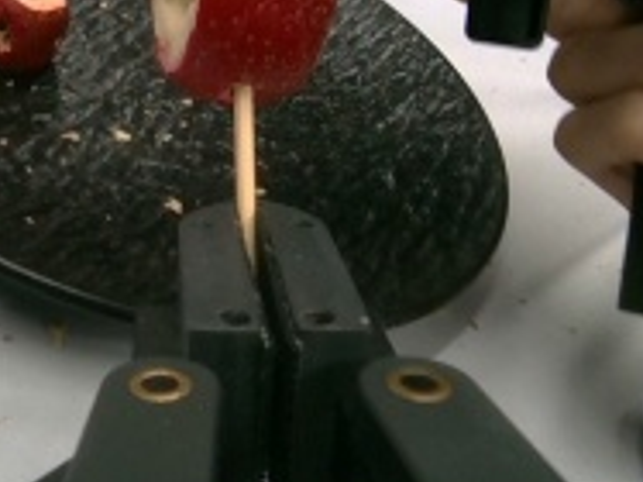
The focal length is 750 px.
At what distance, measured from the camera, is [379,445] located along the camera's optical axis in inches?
2.64

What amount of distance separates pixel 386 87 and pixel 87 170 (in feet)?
0.390

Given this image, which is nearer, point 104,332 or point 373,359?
point 373,359

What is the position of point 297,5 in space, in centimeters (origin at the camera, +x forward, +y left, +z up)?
(8.6, 0.3, 2.7)

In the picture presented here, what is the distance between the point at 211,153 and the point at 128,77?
0.121ft

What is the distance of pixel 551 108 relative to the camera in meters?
0.340

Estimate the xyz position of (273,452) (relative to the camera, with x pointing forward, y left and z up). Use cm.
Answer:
(8.3, 0.6, -2.3)

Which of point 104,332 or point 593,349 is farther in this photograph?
point 593,349

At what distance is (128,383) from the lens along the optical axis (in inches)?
2.72

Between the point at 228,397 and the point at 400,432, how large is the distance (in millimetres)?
20

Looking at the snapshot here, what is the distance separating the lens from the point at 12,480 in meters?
0.132

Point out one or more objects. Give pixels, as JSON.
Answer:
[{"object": "skewer", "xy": [242, 149]}]

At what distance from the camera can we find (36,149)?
0.177 meters

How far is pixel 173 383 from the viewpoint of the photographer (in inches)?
2.77

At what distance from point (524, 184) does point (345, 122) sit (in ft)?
0.254

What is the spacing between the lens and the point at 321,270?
8.9 cm

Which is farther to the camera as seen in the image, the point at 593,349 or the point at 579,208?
the point at 579,208

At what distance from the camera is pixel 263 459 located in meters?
0.081
